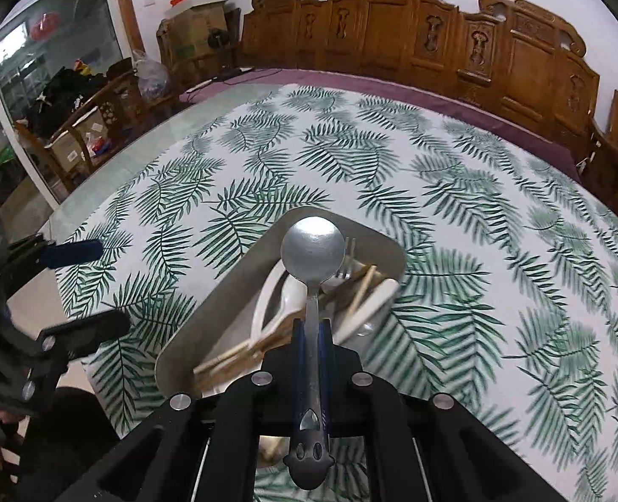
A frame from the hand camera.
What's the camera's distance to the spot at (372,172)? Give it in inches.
Roughly 14.2 inches from the viewpoint.
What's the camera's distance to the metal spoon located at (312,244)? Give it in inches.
Roughly 6.2 inches from the viewpoint.
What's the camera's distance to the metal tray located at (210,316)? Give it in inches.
Roughly 8.0 inches from the viewpoint.
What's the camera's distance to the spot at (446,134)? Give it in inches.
Roughly 17.3 inches from the viewpoint.
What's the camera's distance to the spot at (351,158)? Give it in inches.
Roughly 15.3 inches from the viewpoint.
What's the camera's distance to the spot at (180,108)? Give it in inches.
Roughly 51.7 inches from the viewpoint.
